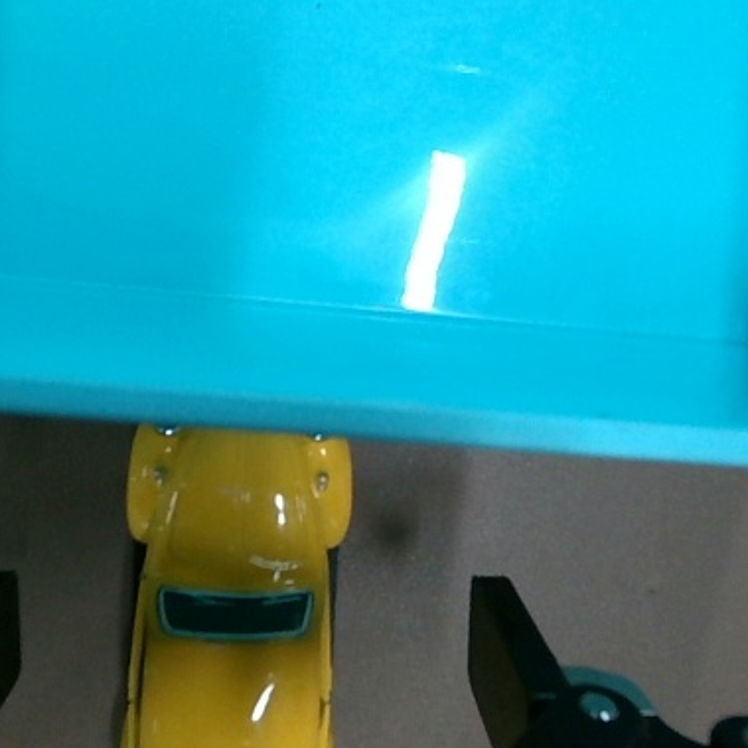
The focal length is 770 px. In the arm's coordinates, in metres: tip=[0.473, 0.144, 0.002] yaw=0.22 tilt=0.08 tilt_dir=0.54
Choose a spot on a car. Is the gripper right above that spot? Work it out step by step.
Car: pixel (237, 553)
Going straight down, the gripper lands at: (246, 591)
Gap right in the image ≈ -0.002 m
Gap up in the image ≈ 0.016 m
Image right, in the arm's axes = (cos(yaw), sin(yaw)) = (cos(0.22), sin(0.22)) = (0.976, 0.218)
Image up, in the arm's axes = (-sin(yaw), cos(yaw)) = (-0.218, 0.976)
Move = gap right · image right + gap up · image up = -0.002 · (0.976, 0.218) + 0.016 · (-0.218, 0.976) = (-0.005, 0.015) m
Target = tip + move = (0.473, 0.144) + (-0.005, 0.015) = (0.468, 0.159) m
Length of the move = √((-0.005)² + 0.015²) = 0.016 m
Lined up (within 0.02 m)? 0.016 < 0.02, so yes
